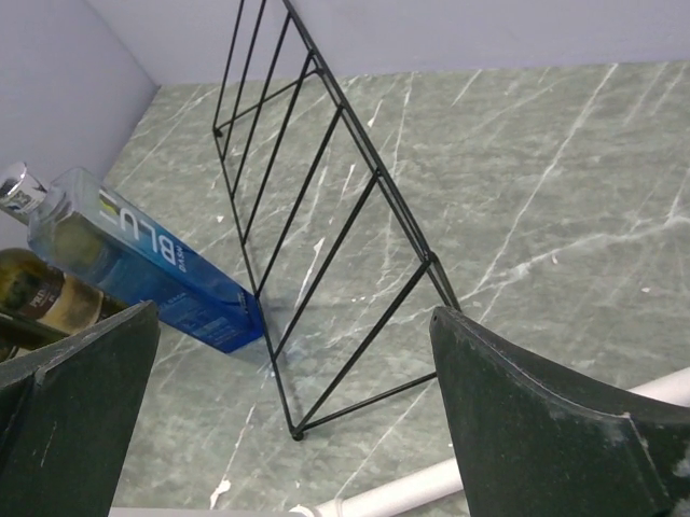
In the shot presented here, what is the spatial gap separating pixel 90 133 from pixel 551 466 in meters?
0.943

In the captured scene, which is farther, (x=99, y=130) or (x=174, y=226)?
(x=99, y=130)

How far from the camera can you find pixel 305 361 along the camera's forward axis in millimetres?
516

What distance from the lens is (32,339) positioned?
1.797 feet

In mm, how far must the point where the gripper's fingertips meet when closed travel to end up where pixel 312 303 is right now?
401

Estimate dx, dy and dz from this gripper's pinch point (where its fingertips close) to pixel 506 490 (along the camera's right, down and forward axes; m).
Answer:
(0.049, 0.029, -0.052)

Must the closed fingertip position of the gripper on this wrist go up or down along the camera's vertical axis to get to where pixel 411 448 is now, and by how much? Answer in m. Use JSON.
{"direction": "down", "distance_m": 0.157}

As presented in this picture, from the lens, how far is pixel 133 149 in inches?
33.21

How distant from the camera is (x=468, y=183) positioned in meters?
0.544

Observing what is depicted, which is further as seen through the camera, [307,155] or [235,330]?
[307,155]

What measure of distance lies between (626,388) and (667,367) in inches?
1.38

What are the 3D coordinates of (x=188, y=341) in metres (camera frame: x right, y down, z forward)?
(-0.202, 0.107, 0.587)

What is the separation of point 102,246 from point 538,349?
388 millimetres

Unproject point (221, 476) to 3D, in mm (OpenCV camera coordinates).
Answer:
(-132, 233, 490)

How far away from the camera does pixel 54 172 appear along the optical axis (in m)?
0.783

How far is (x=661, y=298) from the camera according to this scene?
421mm

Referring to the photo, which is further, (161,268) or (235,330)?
(235,330)

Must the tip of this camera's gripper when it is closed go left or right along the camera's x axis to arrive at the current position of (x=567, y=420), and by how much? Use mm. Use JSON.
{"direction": "right", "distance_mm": 51}

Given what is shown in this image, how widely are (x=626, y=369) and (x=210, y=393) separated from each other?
0.421 metres

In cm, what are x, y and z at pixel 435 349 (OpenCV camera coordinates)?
(2.8, 2.8, 14.7)

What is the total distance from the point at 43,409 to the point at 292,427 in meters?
0.418

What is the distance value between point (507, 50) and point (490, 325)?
1.139 feet

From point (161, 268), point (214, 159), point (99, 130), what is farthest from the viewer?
point (99, 130)

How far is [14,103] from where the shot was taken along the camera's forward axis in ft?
2.326

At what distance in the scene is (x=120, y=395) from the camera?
0.381 ft

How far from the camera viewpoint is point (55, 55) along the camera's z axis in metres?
0.754

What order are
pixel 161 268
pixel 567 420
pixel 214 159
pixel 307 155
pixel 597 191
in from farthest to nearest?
pixel 214 159, pixel 307 155, pixel 597 191, pixel 161 268, pixel 567 420
